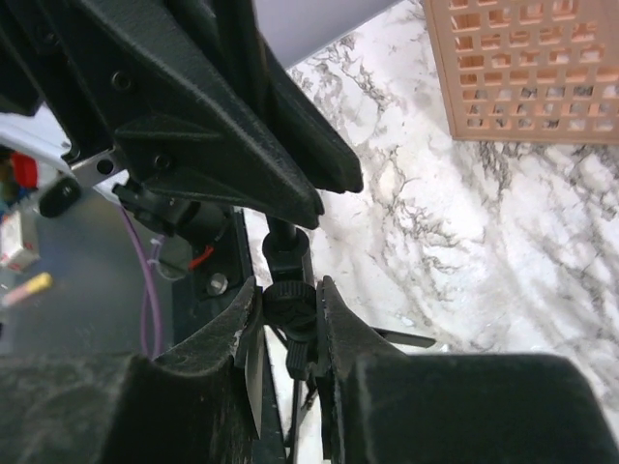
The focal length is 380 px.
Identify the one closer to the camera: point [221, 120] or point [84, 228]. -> point [221, 120]
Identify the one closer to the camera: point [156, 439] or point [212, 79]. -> point [156, 439]
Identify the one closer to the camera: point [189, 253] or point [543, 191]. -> point [543, 191]
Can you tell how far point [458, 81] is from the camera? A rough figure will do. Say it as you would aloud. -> three hundred forty-seven millimetres
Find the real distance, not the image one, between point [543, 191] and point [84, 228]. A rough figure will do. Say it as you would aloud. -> seven hundred three millimetres
